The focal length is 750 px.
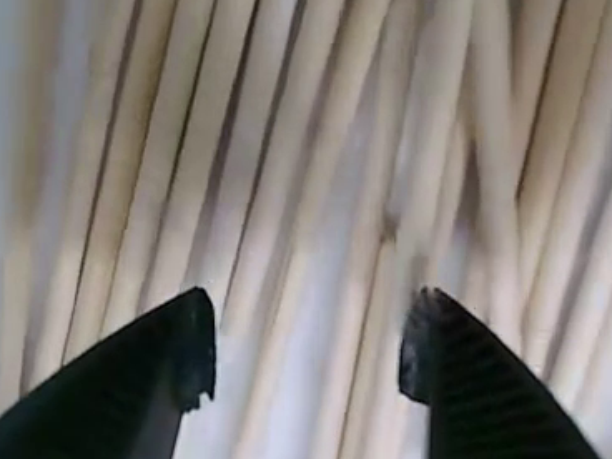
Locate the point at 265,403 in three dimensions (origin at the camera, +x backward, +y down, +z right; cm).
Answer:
(-17.0, 3.9, -0.9)

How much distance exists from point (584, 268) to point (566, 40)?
47mm

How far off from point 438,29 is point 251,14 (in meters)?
0.03

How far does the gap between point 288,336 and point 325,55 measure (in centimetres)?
6.0

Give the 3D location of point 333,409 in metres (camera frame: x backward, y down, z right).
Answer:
(-0.172, 0.040, 0.006)

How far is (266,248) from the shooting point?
0.506ft

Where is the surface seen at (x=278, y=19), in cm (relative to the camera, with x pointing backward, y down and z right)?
(-13.5, -3.8, -0.5)

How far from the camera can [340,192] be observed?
152 millimetres

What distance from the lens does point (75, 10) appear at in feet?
0.45

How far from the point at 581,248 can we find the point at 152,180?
8.6 cm

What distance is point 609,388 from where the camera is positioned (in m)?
0.17

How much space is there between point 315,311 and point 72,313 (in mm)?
52

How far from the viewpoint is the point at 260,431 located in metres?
0.17

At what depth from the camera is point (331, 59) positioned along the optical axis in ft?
0.46

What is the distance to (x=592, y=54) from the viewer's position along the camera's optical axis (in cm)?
13.9

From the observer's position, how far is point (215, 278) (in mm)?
158

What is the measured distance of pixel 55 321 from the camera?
0.525ft
